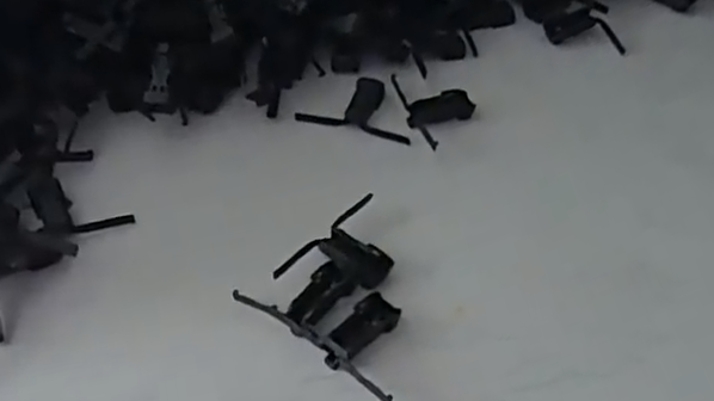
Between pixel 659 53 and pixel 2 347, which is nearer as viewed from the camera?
pixel 2 347

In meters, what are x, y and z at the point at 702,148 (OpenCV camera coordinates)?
(0.246, -0.037, 0.539)

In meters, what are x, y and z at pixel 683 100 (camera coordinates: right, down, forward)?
(0.247, -0.076, 0.575)

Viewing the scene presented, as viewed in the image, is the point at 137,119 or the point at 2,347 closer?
the point at 2,347

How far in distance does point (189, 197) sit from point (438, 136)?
176 mm

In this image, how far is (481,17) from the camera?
621mm

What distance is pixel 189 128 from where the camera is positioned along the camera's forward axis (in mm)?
544

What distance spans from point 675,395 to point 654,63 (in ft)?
1.00

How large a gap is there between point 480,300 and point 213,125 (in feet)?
0.77

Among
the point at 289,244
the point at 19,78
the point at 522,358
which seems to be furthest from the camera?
the point at 19,78

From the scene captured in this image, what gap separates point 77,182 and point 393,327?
23.4cm

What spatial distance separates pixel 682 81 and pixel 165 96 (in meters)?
0.39

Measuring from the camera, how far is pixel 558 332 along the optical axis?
41.6 cm

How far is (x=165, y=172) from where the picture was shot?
1.680ft

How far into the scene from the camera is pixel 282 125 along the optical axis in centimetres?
54.1

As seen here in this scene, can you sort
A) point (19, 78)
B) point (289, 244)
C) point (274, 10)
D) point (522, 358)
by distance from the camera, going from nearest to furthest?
point (522, 358) < point (289, 244) < point (19, 78) < point (274, 10)

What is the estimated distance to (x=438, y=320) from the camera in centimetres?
41.9

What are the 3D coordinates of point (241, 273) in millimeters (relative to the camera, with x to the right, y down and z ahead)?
(-67, 43, 440)

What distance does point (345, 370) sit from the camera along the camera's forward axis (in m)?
0.40

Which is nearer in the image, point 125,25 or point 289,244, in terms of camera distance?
point 289,244

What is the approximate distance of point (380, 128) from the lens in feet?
1.76

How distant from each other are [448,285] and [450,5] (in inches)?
10.58

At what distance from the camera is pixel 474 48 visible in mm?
606
